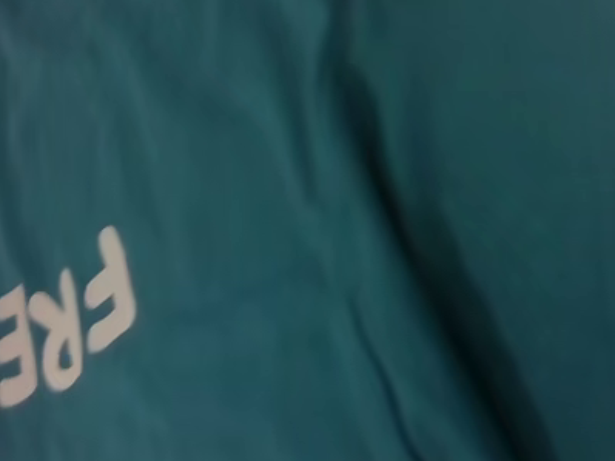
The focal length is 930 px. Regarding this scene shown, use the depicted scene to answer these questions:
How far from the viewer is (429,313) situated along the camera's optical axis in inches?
10.63

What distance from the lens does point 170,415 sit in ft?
1.181

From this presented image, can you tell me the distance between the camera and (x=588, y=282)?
0.791 ft

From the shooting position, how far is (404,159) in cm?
28.9

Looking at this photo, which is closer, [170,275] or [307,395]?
[307,395]

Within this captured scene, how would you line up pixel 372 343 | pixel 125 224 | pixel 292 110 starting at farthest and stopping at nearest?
pixel 125 224 > pixel 292 110 > pixel 372 343

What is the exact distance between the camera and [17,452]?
0.437m

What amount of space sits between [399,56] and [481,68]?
0.033m

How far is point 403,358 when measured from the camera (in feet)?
0.890

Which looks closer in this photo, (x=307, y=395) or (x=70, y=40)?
(x=307, y=395)

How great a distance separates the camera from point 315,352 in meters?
0.308

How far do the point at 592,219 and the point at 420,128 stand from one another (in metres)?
0.067

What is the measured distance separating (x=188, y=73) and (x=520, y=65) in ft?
0.517

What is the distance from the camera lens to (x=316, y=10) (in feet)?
1.066

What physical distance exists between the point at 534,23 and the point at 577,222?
0.060 meters

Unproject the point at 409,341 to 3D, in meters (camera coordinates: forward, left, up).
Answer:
(0.270, -0.030, -0.032)

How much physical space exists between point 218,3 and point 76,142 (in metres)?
0.106

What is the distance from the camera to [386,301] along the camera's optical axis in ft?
0.917

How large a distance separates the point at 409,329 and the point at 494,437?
0.040 m

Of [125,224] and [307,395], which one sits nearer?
[307,395]

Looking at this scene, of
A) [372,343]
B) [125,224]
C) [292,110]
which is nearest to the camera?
[372,343]

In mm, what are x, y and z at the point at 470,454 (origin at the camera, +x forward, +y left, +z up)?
(252, -45, -61)

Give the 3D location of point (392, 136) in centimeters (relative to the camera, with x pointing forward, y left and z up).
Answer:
(29.4, -2.7, 3.0)
